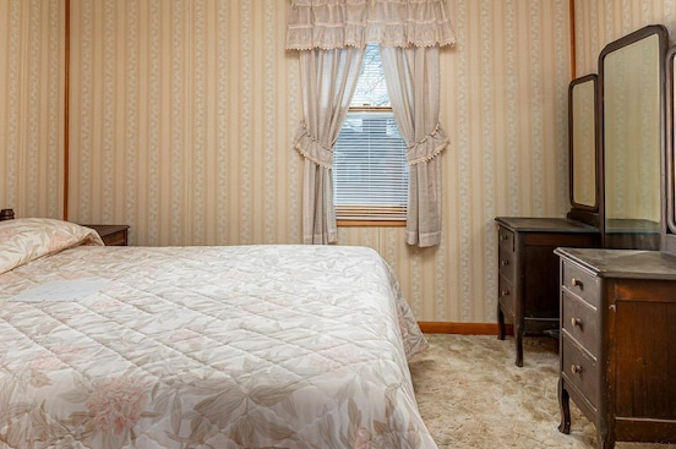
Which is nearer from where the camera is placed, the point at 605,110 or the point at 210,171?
the point at 605,110

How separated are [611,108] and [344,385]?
2.47m

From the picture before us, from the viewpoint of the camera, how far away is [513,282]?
2958 millimetres

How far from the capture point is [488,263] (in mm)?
3493

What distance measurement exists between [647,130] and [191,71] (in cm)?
306

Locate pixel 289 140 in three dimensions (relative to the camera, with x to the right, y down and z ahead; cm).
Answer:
(-37, -65, 352)

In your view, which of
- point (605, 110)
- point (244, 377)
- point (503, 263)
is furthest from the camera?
point (503, 263)

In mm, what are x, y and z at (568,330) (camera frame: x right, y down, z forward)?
(1055, 486, 2085)

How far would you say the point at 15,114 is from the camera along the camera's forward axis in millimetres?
3104

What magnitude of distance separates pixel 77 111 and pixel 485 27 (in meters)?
3.22

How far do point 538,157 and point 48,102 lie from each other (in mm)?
3680

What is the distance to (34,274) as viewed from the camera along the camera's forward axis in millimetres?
2111

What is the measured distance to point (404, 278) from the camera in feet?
11.7

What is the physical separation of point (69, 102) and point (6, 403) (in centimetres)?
321

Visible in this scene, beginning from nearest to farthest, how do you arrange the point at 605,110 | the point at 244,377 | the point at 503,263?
1. the point at 244,377
2. the point at 605,110
3. the point at 503,263

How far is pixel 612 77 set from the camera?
261 cm

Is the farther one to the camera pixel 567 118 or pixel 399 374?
pixel 567 118

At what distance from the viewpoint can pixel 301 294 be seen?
5.78 ft

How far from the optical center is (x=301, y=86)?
345cm

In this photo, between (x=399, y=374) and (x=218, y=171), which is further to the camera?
(x=218, y=171)

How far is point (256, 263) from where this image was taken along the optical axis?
2.31 meters

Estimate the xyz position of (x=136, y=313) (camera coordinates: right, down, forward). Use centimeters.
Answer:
(-67, 30, 154)

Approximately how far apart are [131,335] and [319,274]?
0.91 meters
